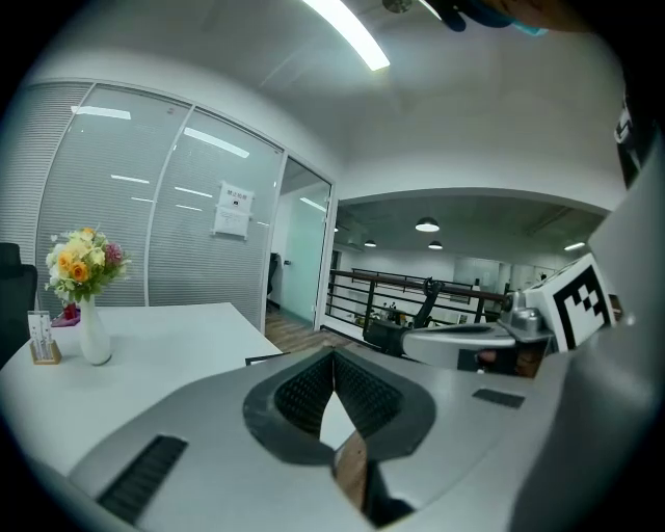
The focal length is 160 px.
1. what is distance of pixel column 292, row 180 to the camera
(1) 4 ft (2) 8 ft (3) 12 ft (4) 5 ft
(2) 8 ft
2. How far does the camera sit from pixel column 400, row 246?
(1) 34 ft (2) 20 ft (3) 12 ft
(2) 20 ft
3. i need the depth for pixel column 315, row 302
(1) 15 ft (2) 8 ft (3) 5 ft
(2) 8 ft
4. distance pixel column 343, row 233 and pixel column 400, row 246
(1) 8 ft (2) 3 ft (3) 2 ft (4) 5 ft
(1) 8 ft
